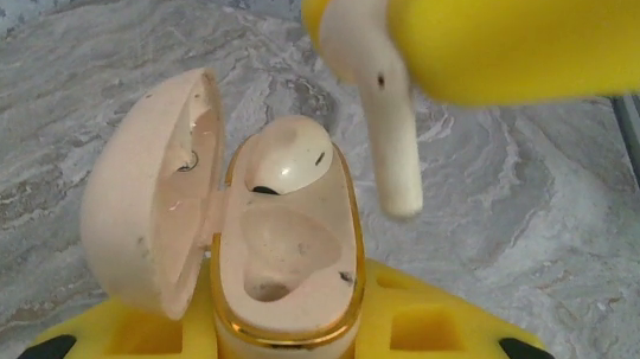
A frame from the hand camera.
- From where the camera stands, is the lid at x=155, y=174 or the earbud at x=292, y=155 closer? Tell me briefly.
- Closer: the lid
- How much distance lies between the peach charging case at x=279, y=232 and the lid at x=155, y=174, point to point? Tell me briefly.
- About 2.3 centimetres.
- Planning a pinch grasp on the earbud at x=292, y=155: how wide is it? Tell me briefly.
- 1.5 centimetres, roughly.
